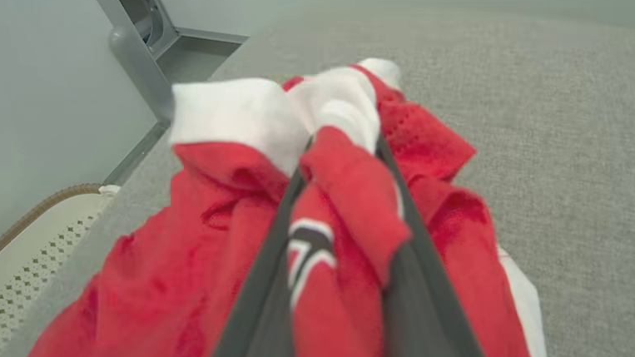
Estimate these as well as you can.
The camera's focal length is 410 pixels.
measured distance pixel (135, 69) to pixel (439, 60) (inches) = 19.0
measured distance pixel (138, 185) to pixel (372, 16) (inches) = 8.3
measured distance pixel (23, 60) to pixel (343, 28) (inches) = 14.8
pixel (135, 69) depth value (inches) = 22.8
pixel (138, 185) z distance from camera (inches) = 9.7
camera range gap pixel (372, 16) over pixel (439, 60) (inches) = 2.3
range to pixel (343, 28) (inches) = 12.1
